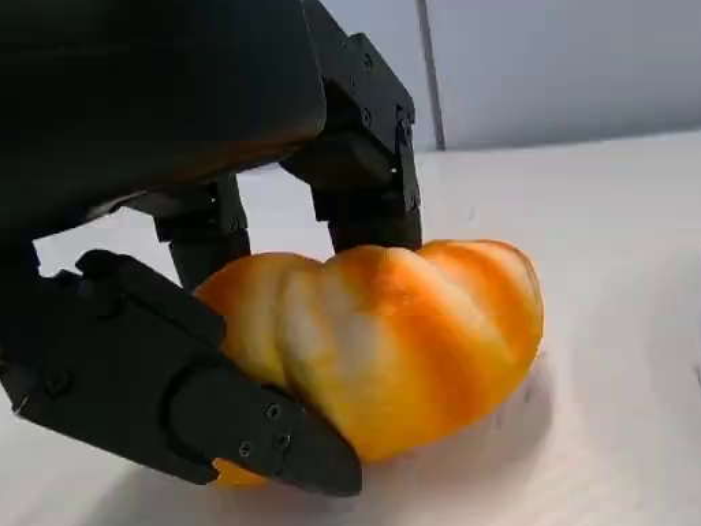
depth of the surface at (473, 67): 416 mm
the surface at (503, 387) distance to camera: 122 mm
direct distance the surface at (581, 115)–the surface at (473, 67): 88 mm
the surface at (256, 211)/the surface at (321, 515) farther from lens: the surface at (256, 211)
